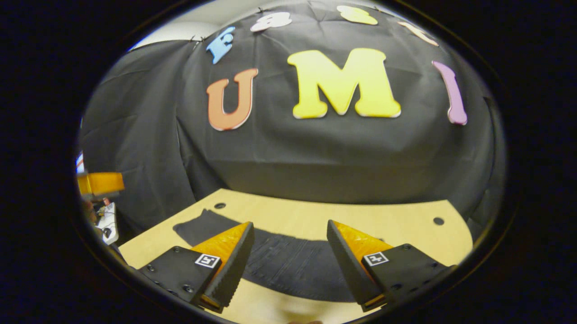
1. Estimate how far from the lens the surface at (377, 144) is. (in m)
0.429 m.
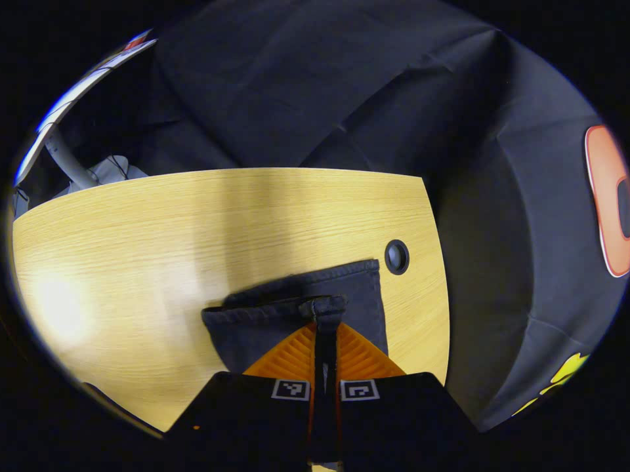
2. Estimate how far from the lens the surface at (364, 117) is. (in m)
0.448 m.
